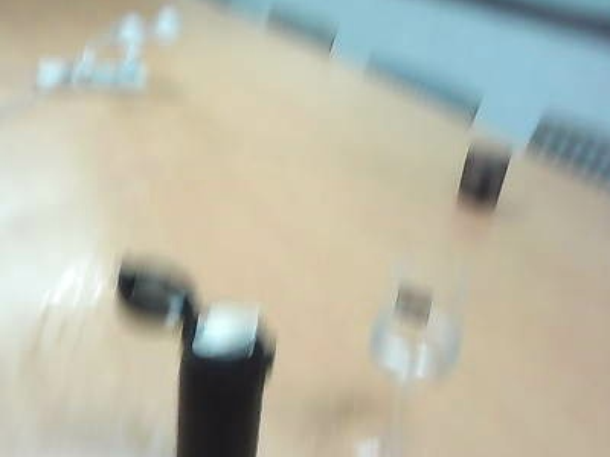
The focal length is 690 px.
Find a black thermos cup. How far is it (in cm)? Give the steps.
Position in the image: (226, 351)
Endpoints: (179, 412), (258, 419)
Apparent size = sqrt((258 - 179)^2 + (419 - 412)^2) = 79 px
Real size ≈ 5.8 cm
Distance = focal length * real size / apparent size = 690 * 5.8 / 79 = 50.7 cm
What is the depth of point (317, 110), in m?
1.77
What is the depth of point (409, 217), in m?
1.20
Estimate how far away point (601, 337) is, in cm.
89.3
